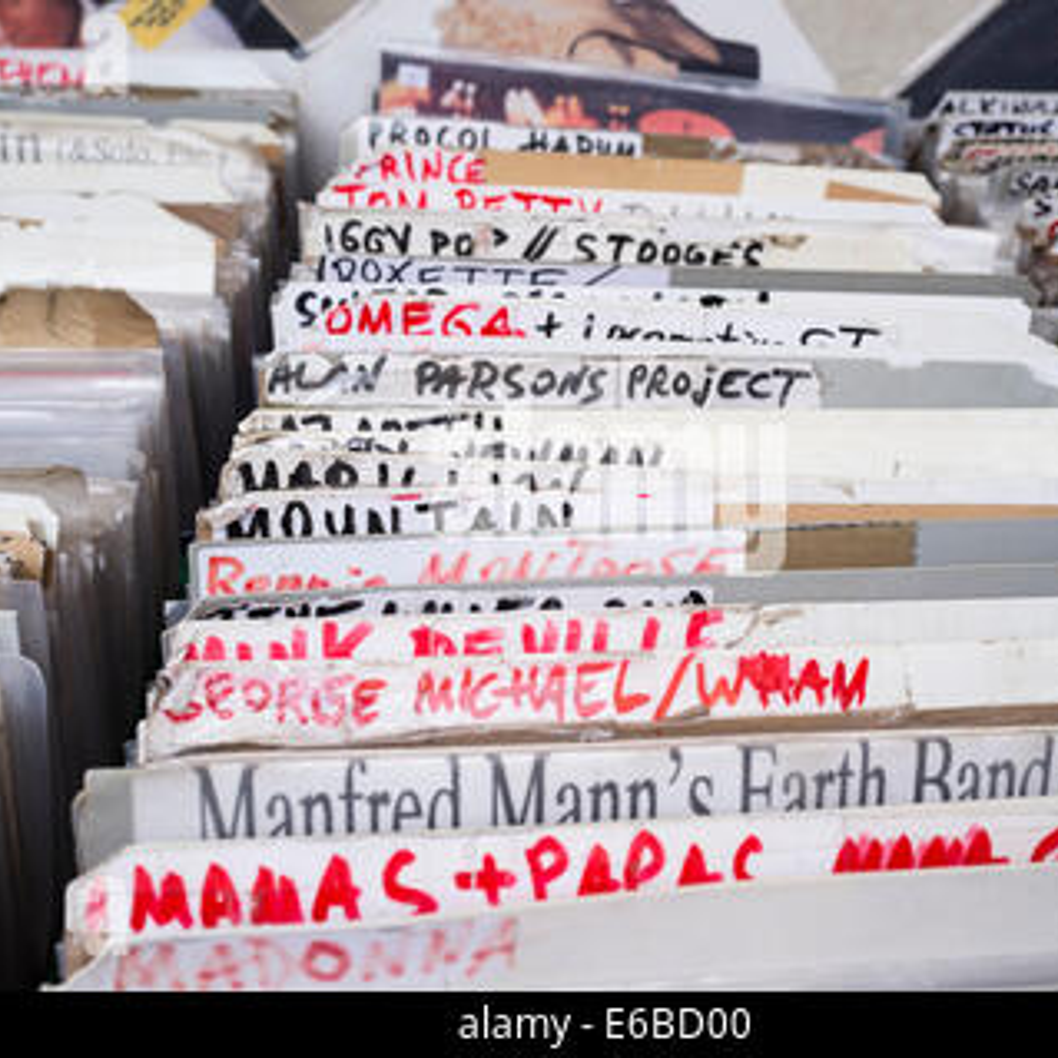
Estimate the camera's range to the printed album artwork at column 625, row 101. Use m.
1.162m.
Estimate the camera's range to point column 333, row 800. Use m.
0.699m.
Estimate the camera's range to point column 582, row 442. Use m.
0.829m.
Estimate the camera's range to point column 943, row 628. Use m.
0.762m.
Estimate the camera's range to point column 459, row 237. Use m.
0.948m.
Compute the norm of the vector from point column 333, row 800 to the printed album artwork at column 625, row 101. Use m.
0.566m.
